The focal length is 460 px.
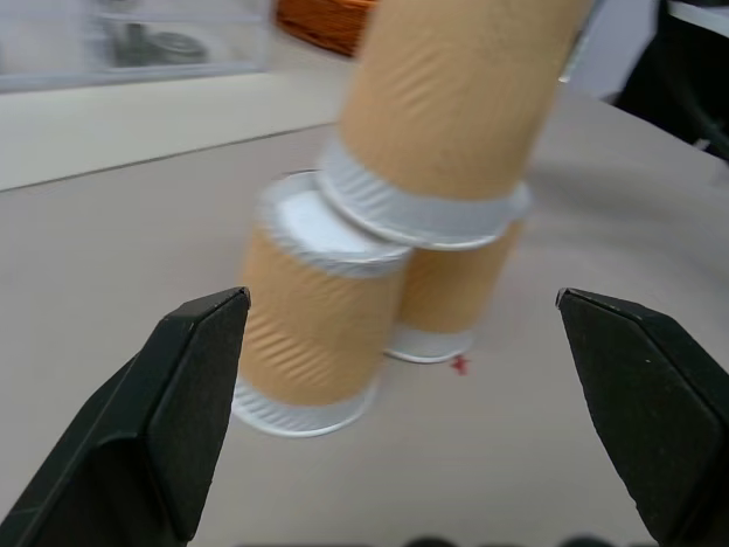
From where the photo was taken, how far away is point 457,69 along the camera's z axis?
0.405ft

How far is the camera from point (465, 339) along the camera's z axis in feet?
0.741

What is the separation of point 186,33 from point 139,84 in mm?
58

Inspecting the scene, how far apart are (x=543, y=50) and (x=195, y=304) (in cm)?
11.2

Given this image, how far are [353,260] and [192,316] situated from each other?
68 millimetres

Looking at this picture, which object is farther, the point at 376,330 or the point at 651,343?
the point at 376,330

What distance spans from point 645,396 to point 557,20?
10.0 cm

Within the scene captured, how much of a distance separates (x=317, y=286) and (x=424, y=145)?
5.3 cm

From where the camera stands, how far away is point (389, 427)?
0.193m

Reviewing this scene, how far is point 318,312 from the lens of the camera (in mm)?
145

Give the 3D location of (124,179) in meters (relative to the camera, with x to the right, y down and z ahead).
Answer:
(-0.143, -0.056, 0.272)

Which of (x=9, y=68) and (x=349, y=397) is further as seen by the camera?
(x=9, y=68)

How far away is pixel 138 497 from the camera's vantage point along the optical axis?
61 millimetres

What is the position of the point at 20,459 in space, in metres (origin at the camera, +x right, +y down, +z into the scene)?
(-0.113, 0.061, 0.148)

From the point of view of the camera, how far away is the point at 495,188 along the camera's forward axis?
0.151 m

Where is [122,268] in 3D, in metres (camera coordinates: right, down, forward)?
(-0.117, -0.002, 0.220)

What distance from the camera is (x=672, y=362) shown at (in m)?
0.069

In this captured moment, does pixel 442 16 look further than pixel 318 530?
No

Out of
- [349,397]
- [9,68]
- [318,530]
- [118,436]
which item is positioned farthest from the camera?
[9,68]

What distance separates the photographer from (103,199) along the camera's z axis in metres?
0.255

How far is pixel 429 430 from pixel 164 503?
0.484 ft

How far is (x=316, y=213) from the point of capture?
0.497 feet

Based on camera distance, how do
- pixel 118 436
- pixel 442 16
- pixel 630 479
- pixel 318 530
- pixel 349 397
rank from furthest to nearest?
pixel 349 397
pixel 318 530
pixel 442 16
pixel 630 479
pixel 118 436
